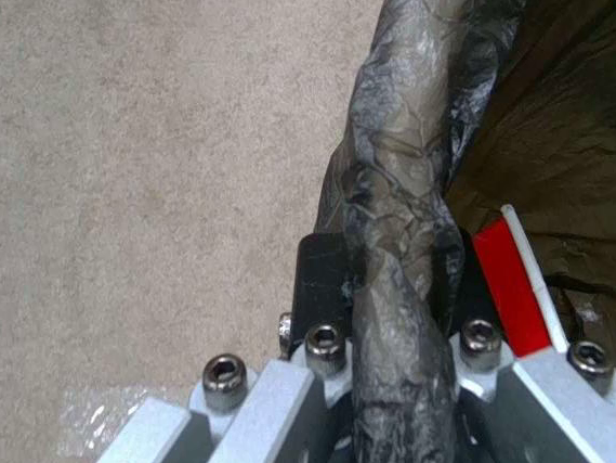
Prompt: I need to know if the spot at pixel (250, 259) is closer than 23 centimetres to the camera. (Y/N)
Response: N

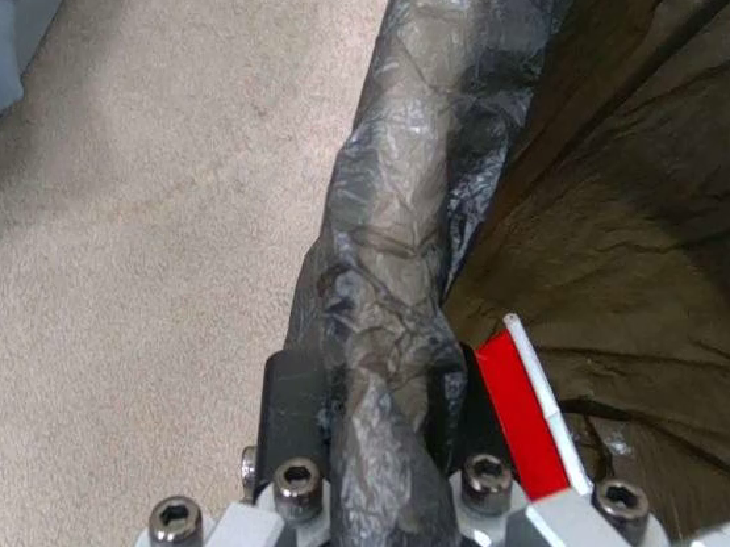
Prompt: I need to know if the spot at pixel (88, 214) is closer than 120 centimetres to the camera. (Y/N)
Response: Y

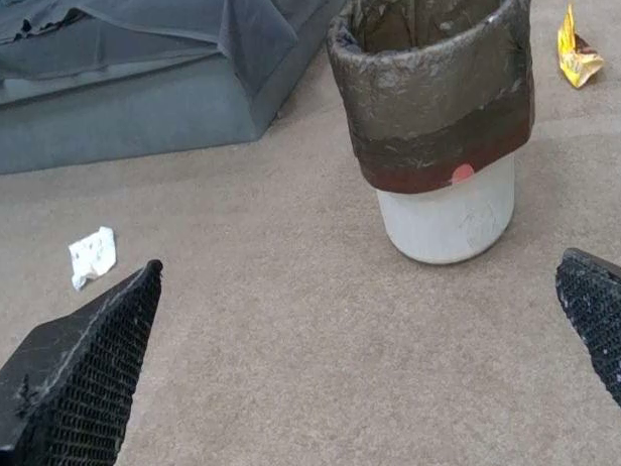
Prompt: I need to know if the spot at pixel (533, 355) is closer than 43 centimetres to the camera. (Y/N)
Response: N

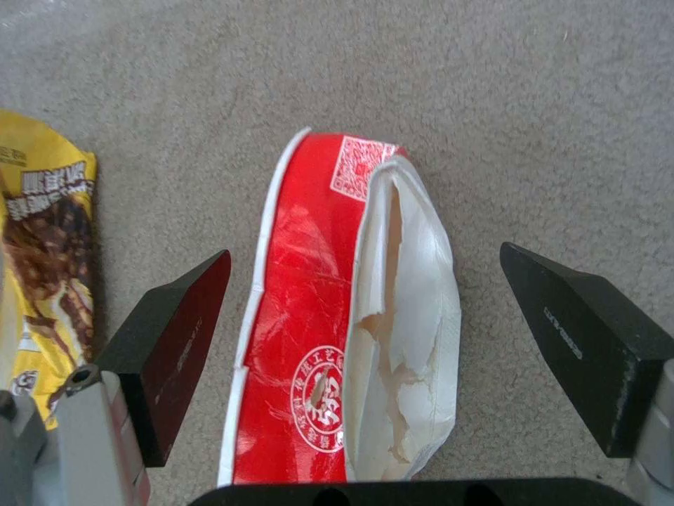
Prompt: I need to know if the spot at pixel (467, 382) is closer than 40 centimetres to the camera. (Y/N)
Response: Y

